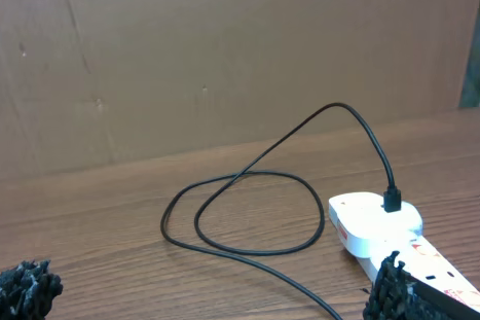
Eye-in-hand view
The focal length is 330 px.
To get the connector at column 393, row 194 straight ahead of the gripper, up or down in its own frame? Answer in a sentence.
It's down in the gripper's frame.
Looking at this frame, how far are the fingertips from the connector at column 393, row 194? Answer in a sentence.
The connector at column 393, row 194 is 0.256m away.
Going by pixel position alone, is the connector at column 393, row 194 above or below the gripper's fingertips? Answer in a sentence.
The connector at column 393, row 194 appears above the gripper's fingertips in the image.
